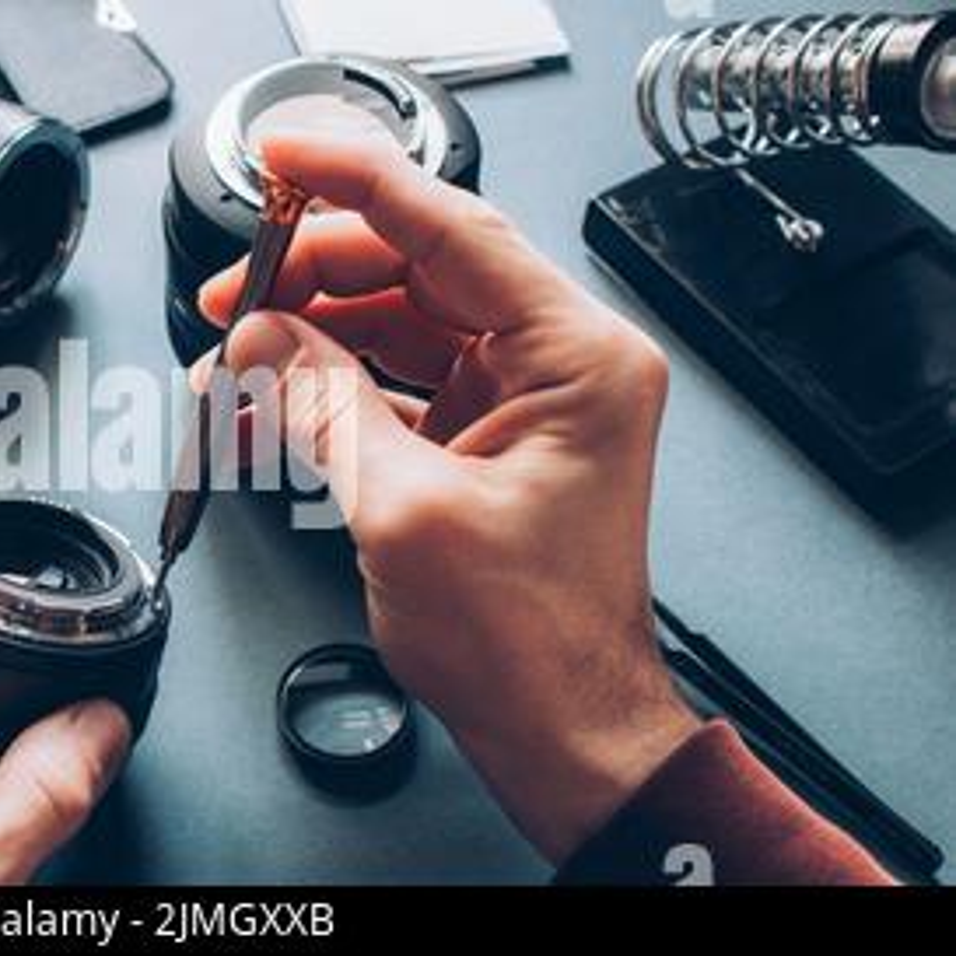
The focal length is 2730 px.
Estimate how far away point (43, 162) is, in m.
0.769
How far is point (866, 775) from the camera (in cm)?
70.7
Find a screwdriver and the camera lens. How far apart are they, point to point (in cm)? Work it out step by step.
Screwdriver: at (201, 435), depth ≈ 69.7 cm
Camera lens: at (1, 635), depth ≈ 64.1 cm
Gap in the image plane ≈ 6.7 cm
Depth gap = 69.7 - 64.1 = 5.6 cm
Distance = √(gap in the image plane² + depth gap²) = √(6.7² + 5.6²) = 8.7 cm
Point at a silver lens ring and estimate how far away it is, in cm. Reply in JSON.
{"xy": [26, 600], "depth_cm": 64.5}
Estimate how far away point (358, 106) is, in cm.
74.5
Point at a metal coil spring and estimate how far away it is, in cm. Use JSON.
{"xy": [761, 89], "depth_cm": 77.7}
